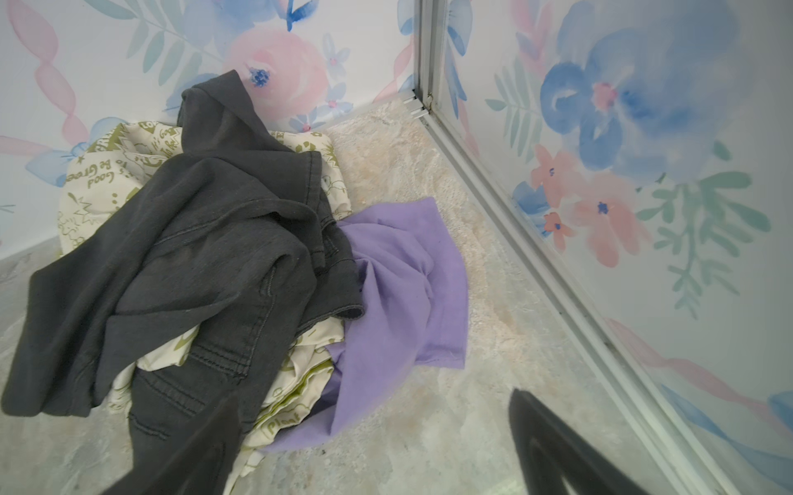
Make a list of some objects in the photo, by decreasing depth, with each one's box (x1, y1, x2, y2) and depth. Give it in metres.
1. cream green printed fabric: [58, 122, 352, 492], 0.292 m
2. purple cloth: [263, 198, 468, 452], 0.262 m

